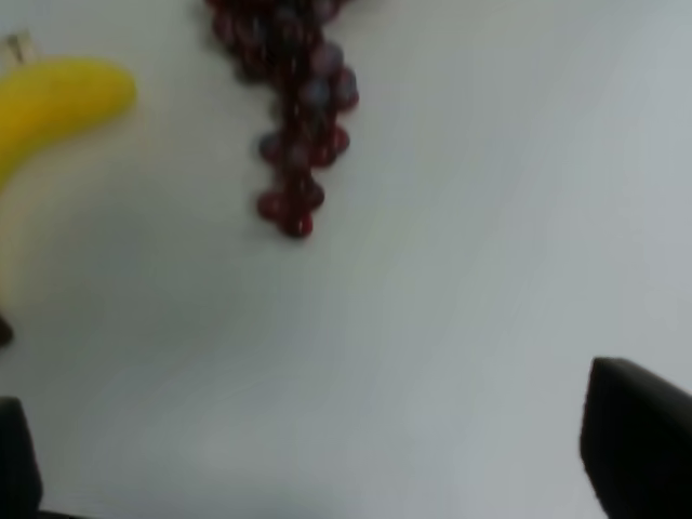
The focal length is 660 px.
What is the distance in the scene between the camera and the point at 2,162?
348 mm

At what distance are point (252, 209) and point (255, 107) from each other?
2.34 inches

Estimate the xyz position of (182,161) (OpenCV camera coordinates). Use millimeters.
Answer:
(-95, -62, 372)

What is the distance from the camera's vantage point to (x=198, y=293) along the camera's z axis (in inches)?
14.09

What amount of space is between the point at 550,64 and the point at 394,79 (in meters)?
0.090

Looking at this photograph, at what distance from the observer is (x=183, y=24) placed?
15.22 inches

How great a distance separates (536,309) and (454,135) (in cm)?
10.7

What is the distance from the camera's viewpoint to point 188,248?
363mm

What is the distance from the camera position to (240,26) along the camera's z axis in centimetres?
34.6

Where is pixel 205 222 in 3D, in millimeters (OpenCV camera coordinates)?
(-81, -28, 366)

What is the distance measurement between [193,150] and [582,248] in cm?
22.1

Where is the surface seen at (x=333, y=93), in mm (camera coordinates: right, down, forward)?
(-10, -96, 356)

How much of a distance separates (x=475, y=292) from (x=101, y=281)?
202 mm

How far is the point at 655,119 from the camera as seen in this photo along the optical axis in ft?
1.233

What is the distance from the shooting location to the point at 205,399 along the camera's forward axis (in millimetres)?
348

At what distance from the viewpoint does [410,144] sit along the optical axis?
37.3 cm

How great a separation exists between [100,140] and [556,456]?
29.9 cm

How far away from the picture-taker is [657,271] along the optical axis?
35.9 centimetres
